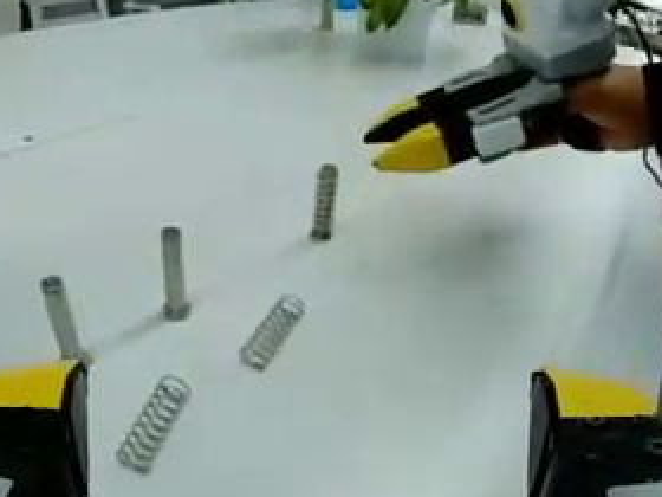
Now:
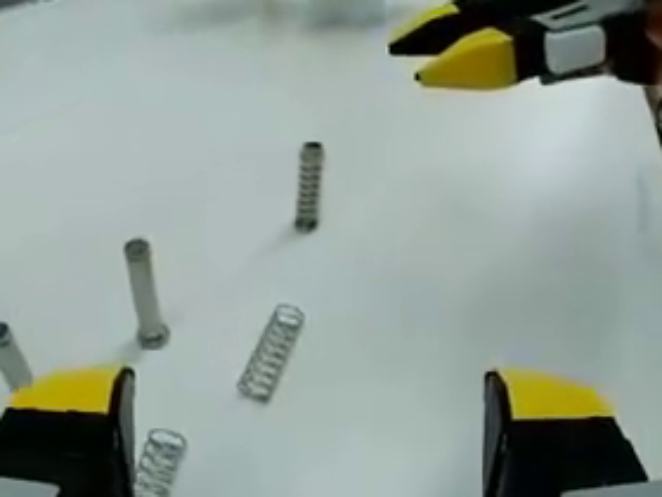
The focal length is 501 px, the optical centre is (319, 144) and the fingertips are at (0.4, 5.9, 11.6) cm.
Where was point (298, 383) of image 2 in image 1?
[293, 359]
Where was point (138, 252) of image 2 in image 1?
[171, 237]
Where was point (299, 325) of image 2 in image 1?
[299, 313]
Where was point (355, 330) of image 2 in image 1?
[354, 323]
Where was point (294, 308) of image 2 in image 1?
[297, 300]
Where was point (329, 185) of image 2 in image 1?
[342, 202]
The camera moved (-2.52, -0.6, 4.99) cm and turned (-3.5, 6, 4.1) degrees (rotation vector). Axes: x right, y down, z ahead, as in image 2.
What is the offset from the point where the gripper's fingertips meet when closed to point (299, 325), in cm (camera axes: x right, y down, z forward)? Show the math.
Match in image 1: (299, 313)
Lens distortion: small
Without the rotation = (299, 313) rotated by (3.5, -6, -4.1) degrees = (258, 284)
Disparity in x = 258 - 299 = -41 px
Pixels from centre = 258 - 319 = -61 px
Depth = (focal length × move right - pixels from centre × move ahead) / disparity = (501 × (-2.52) - (-61) × 4.99) / (-41) = (-1262.52 - (-304.39)) / (-41) = -958.13 / (-41) = 23.4 cm
Right of the camera ≈ -1.0 cm
Down from the camera ≈ 8.8 cm
From the fingertips = (right, down, depth) - fingertips = (-1.0, 8.8, 23.4) - (0.4, 5.9, 11.6) = (-1.4, 2.9, 11.8) cm
Between the fingers? no
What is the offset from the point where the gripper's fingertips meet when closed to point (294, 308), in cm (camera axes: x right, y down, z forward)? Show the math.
Match in image 1: (297, 300)
Lens distortion: small
Without the rotation = (297, 300) rotated by (3.5, -6, -4.1) degrees = (255, 271)
Disparity in x = 255 - 294 = -39 px
Pixels from centre = 255 - 319 = -64 px
Depth = (focal length × move right - pixels from centre × move ahead) / disparity = (501 × (-2.52) - (-64) × 4.99) / (-39) = (-1262.52 - (-319.36)) / (-39) = -943.16 / (-39) = 24.2 cm
Right of the camera ≈ -1.2 cm
Down from the camera ≈ 8.2 cm
From the fingertips = (right, down, depth) - fingertips = (-1.2, 8.2, 24.2) - (0.4, 5.9, 11.6) = (-1.6, 2.3, 12.6) cm
Between the fingers? no
